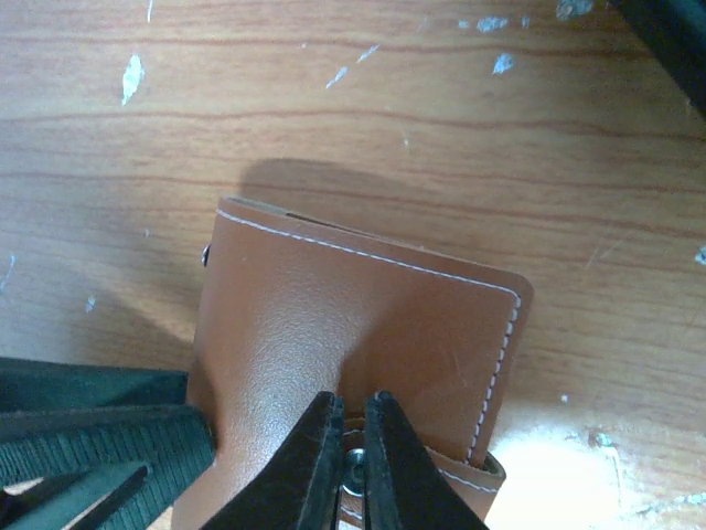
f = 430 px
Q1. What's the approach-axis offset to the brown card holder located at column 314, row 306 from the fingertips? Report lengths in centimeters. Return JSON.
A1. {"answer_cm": 2.2}

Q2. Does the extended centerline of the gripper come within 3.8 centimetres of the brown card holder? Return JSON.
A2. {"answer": true}

